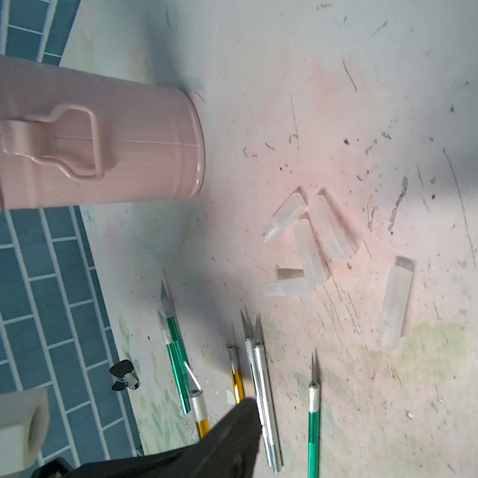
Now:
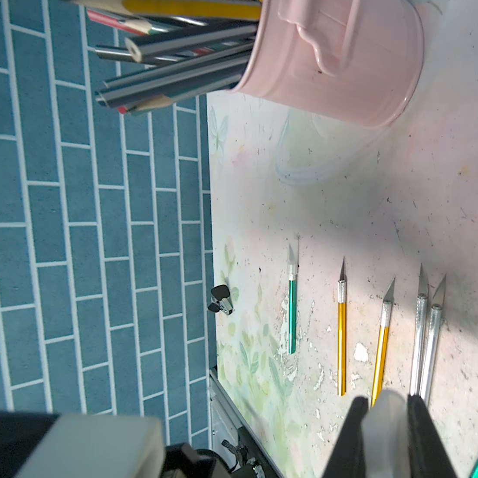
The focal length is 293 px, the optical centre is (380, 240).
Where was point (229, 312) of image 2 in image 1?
[135, 387]
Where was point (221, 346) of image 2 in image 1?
[140, 422]
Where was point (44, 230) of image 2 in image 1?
out of view
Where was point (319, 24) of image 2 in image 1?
[60, 146]
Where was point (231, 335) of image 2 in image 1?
[144, 408]
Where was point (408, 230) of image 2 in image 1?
[230, 283]
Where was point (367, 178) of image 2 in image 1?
[197, 241]
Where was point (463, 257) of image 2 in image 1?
[264, 299]
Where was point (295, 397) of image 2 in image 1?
hidden
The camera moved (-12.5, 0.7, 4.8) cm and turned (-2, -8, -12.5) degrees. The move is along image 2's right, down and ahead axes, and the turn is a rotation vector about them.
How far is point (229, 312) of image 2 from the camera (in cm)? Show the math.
Same point in image 1: (135, 387)
Lens distortion: small, but non-square pixels can throw off triangulation
Depth by eye ≈ 55.2 cm
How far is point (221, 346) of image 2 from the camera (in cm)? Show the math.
Same point in image 1: (140, 422)
Lens distortion: small, but non-square pixels can throw off triangulation
Depth by eye ≈ 62.0 cm
